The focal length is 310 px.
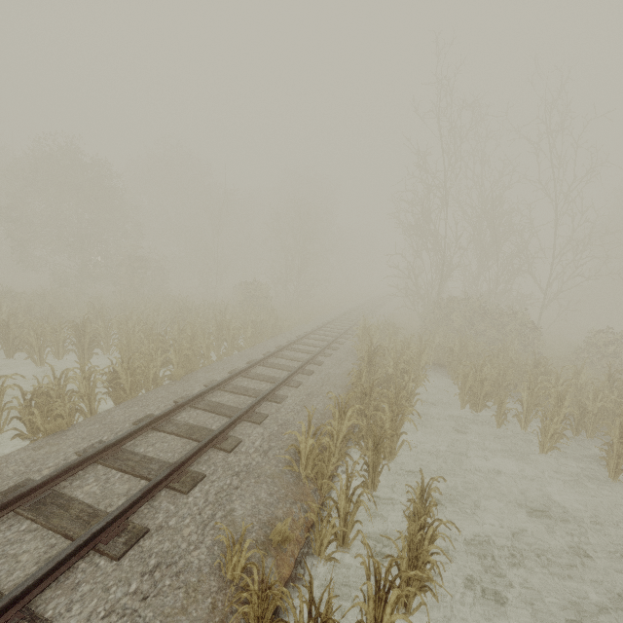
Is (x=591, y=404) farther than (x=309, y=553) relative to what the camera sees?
Yes

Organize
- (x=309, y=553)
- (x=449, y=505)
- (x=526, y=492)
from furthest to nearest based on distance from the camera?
(x=526, y=492) → (x=449, y=505) → (x=309, y=553)

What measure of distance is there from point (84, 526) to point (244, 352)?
9167 mm

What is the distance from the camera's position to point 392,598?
323 centimetres

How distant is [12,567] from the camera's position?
371cm

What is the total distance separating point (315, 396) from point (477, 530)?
193 inches

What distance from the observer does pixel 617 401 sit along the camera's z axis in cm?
880

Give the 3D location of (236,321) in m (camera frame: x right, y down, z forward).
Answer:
(-3.95, 0.54, 16.31)

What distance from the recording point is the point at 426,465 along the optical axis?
7707 millimetres

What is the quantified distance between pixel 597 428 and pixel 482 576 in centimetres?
673

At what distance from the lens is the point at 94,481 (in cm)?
516

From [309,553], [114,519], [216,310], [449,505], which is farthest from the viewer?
[216,310]

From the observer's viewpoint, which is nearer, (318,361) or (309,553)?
(309,553)

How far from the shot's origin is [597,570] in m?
5.23

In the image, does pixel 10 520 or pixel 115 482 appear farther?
pixel 115 482

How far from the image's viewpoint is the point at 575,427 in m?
9.15

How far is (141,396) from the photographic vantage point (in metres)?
8.68

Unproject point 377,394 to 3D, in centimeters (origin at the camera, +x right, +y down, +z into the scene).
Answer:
(190, 241, 902)

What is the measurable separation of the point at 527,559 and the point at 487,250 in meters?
22.4

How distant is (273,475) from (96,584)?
2.86m

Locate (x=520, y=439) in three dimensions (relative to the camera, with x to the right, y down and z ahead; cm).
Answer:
(613, 376, 914)

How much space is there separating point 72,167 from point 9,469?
2411 centimetres
